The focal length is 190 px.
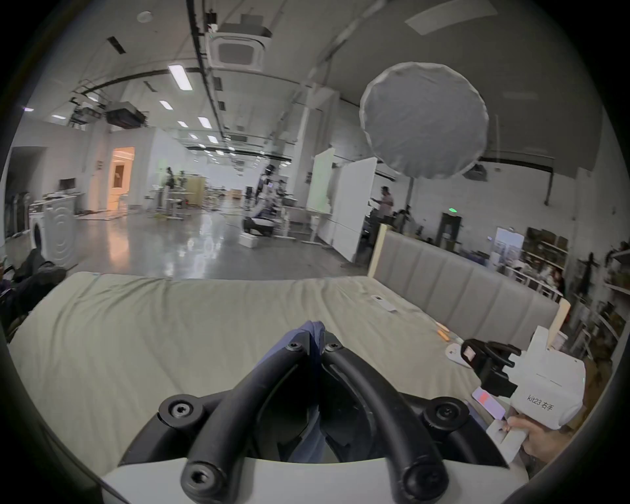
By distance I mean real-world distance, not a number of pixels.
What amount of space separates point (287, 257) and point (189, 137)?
688.3cm

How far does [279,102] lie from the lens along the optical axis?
5.18m

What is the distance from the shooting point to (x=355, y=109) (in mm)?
5886

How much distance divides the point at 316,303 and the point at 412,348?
46.7 centimetres

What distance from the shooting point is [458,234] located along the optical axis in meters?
6.41

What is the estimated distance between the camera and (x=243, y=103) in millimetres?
5240

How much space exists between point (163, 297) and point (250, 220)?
133.23 inches

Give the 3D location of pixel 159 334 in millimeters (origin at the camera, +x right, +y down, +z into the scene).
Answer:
(-502, 263, 427)

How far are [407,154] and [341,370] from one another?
1355mm

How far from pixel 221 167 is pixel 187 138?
2.06 m

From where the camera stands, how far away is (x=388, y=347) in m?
0.60

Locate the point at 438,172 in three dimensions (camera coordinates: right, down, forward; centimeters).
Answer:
(85.1, -56.0, 103.8)

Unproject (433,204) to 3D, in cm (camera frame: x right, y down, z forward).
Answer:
(555.5, -227.6, 751.2)

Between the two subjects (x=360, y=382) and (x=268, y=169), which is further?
(x=268, y=169)

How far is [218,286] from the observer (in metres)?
0.81

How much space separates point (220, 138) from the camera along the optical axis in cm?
596.0

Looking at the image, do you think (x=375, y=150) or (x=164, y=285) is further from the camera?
(x=375, y=150)

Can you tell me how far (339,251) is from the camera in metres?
3.51

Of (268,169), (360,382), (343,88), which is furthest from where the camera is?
(343,88)

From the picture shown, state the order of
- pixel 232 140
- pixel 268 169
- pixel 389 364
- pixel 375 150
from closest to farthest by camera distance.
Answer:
pixel 389 364
pixel 375 150
pixel 268 169
pixel 232 140

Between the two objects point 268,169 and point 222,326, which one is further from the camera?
point 268,169

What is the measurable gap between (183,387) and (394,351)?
679 mm

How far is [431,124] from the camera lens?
2.667 feet
